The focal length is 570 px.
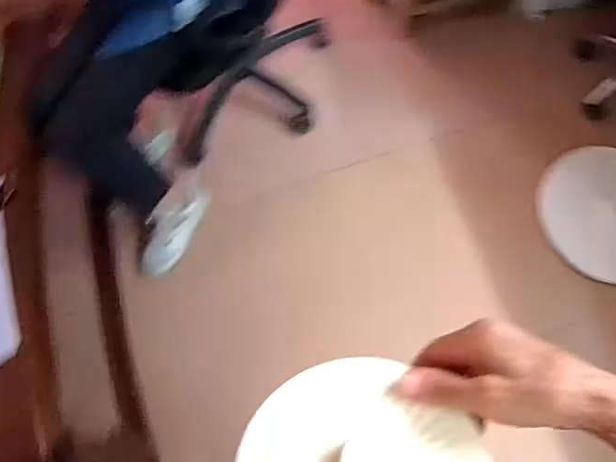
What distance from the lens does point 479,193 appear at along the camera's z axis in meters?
1.425

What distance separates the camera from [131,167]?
145.0cm

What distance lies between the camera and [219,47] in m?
1.273

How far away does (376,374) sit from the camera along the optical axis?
1.093ft

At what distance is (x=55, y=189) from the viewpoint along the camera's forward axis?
1237 mm

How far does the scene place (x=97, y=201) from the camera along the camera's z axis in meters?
1.416

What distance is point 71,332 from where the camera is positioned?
106.8cm

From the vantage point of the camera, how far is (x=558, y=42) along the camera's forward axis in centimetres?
156.2

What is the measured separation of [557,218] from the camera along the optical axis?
1310 mm
